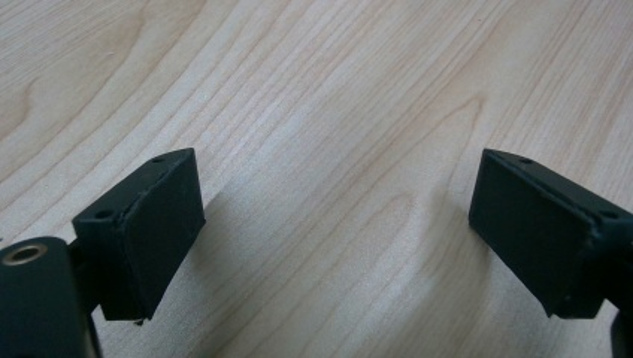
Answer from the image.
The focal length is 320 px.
The spot at pixel 412,294 appears at a camera distance of 9.4 centimetres.
From the lens, the spot at pixel 312,20 is about 13.2 centimetres away.
The distance between the lens and the spot at pixel 23,328 is 4.4 centimetres.
The distance separating the spot at pixel 412,294 and the spot at pixel 23,328 is roughly 8.6 centimetres.
